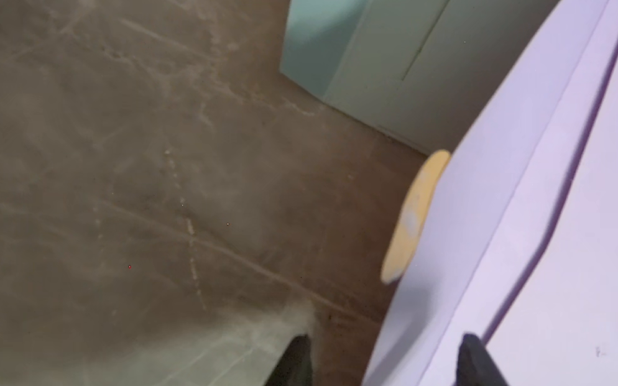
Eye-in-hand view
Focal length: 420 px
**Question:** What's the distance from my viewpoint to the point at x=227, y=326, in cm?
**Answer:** 12.4cm

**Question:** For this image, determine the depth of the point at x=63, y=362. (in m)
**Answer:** 0.123m

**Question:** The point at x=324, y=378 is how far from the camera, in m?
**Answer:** 0.129m

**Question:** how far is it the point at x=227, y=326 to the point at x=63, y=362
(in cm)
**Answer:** 3.8cm

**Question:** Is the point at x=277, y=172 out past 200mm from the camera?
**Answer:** No

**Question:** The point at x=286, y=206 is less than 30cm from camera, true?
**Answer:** Yes

